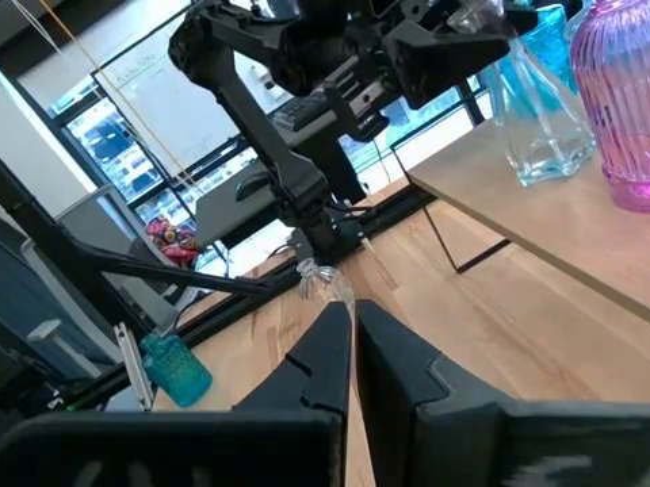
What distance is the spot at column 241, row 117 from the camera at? 0.641 m.
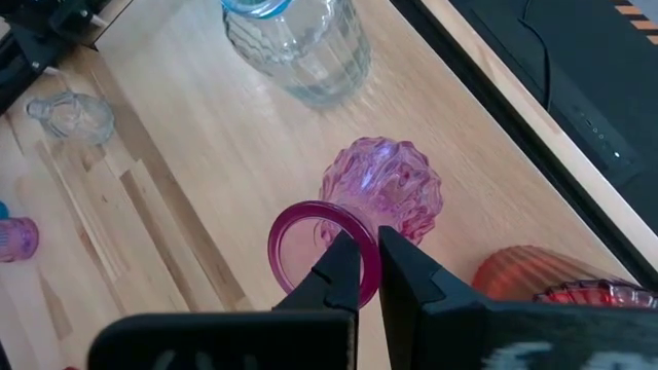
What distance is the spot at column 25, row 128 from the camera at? 0.506 m.
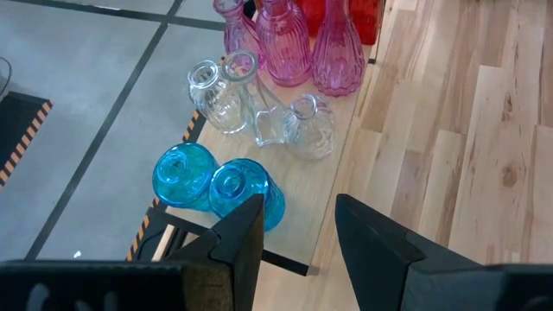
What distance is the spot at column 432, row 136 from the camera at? 0.474 m.
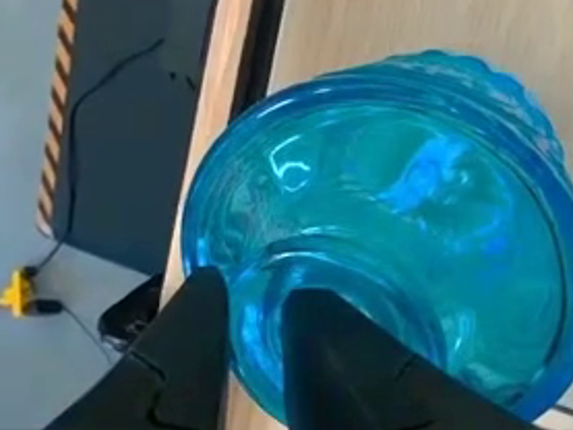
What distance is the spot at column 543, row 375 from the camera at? 0.111 m.
